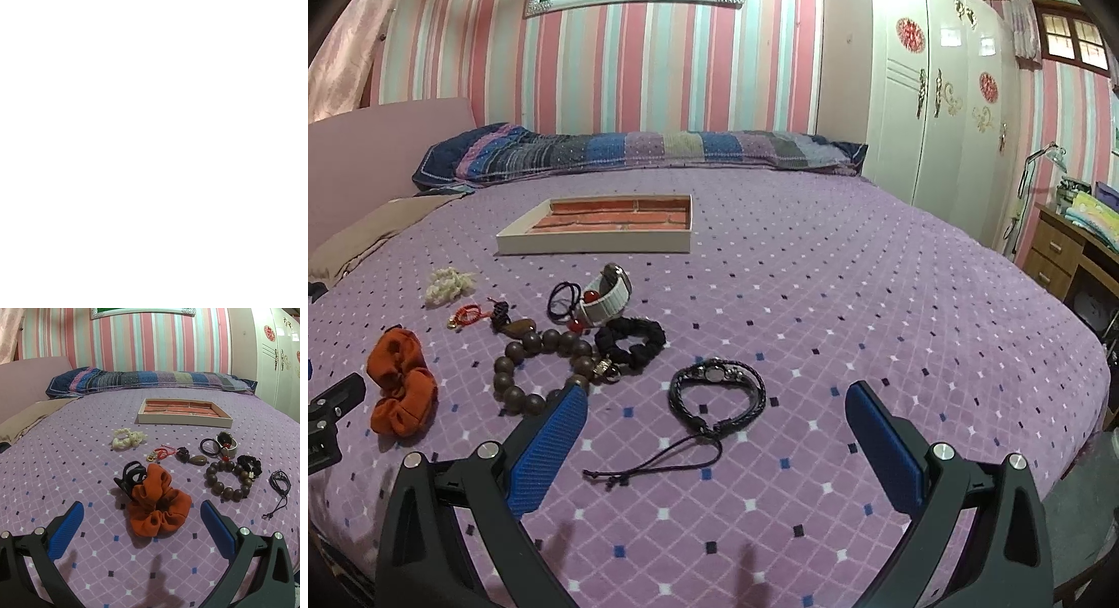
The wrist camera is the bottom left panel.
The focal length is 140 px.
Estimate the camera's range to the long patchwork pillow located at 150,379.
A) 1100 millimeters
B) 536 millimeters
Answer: A
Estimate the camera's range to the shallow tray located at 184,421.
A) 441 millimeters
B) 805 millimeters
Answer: A
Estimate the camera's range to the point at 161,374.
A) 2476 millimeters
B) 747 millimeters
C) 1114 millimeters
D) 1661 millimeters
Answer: C
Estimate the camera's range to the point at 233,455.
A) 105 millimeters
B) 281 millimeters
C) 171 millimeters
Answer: B
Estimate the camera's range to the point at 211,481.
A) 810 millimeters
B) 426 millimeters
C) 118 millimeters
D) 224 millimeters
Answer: D
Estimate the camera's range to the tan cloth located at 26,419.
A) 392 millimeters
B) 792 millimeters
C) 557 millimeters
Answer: C
